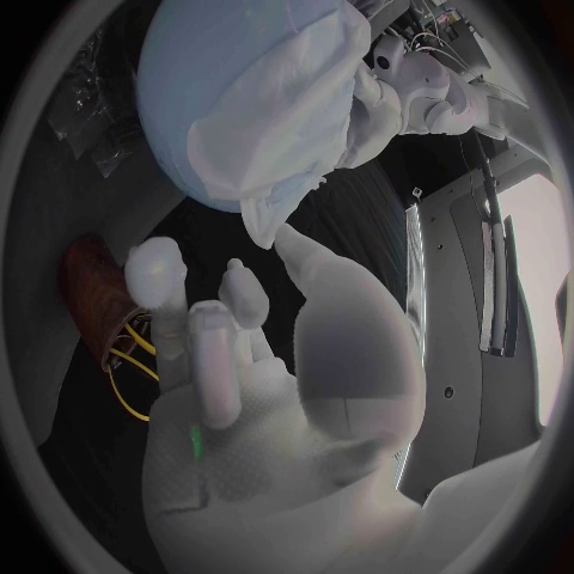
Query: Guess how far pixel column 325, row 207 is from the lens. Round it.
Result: about 98 cm
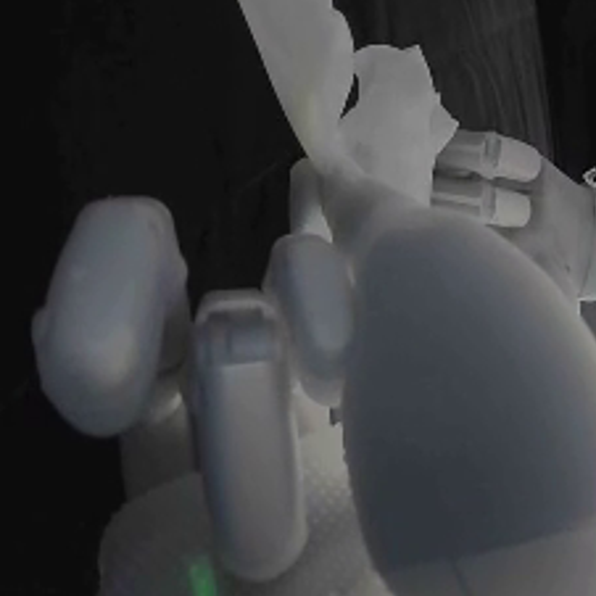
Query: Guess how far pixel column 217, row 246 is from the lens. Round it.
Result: about 56 cm
